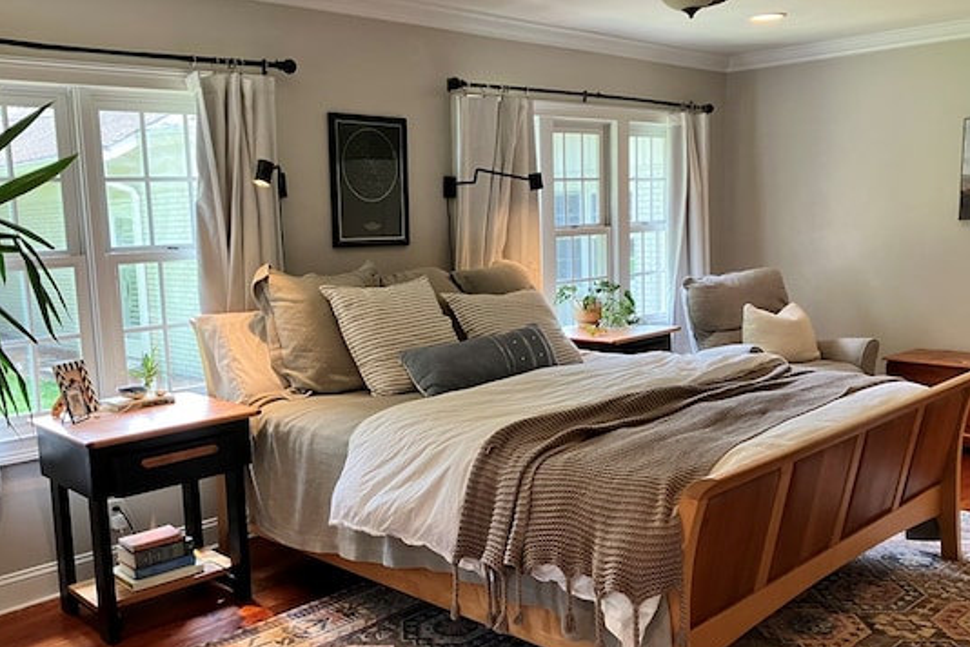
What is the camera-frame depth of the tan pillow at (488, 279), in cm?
426.6
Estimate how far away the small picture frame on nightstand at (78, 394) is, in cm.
318.0
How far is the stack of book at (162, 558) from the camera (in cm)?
323.0
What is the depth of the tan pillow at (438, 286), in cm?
407.4
